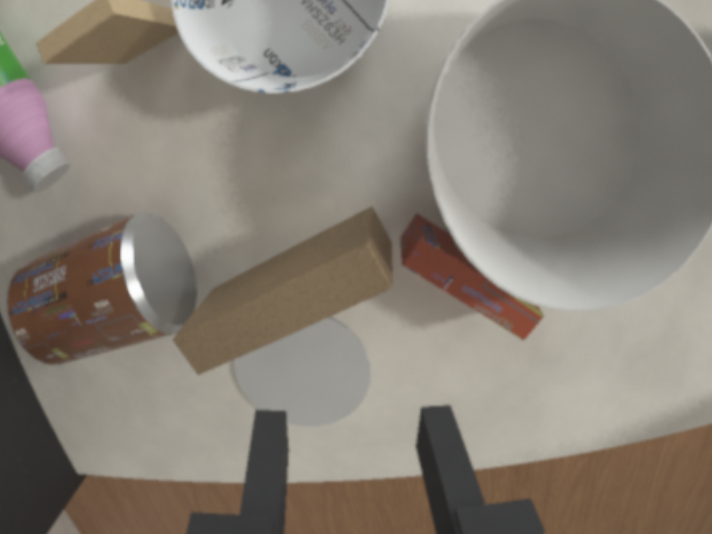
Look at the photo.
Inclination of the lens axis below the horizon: 69°
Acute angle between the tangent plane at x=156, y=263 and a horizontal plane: 90°
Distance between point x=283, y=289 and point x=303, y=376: 11.5 centimetres
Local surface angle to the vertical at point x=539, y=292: 2°
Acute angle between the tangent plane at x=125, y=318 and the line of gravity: 74°
